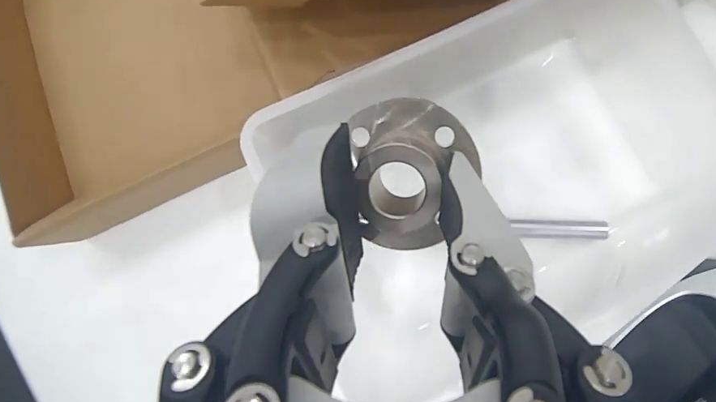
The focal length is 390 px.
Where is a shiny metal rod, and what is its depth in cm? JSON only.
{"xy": [530, 228], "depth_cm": 32.3}
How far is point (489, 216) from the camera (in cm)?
10.8
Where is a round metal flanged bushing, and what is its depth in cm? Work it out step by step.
Location: (415, 133)
Edges: (408, 98), (427, 247)
Size in pixels = sqrt((427 - 408)^2 + (247 - 98)^2) = 150 px
Actual size ≈ 5.2 cm
Depth = focal length * actual size / size in pixels = 390 * 5.2 / 150 = 13.5 cm
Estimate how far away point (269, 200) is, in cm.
10.8
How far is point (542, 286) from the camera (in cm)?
32.0
